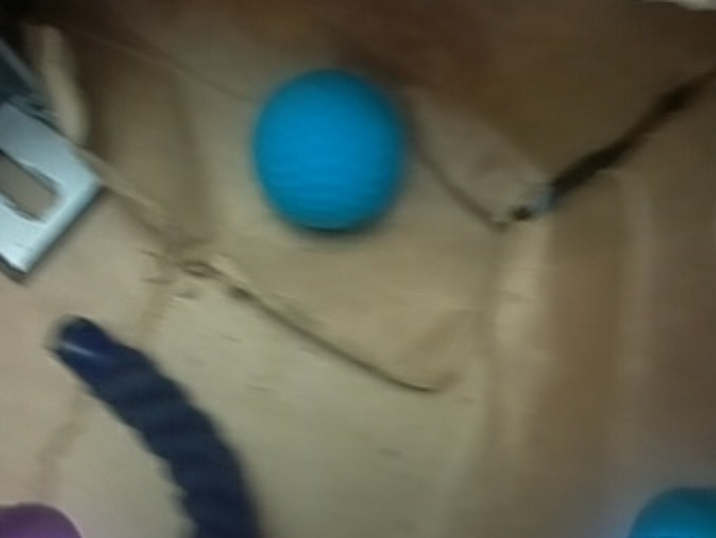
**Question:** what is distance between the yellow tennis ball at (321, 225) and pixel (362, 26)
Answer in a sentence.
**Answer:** There isn't a yellow tennis ball in this view.

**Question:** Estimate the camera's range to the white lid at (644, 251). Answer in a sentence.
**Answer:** This photo doesn't show any white lid.

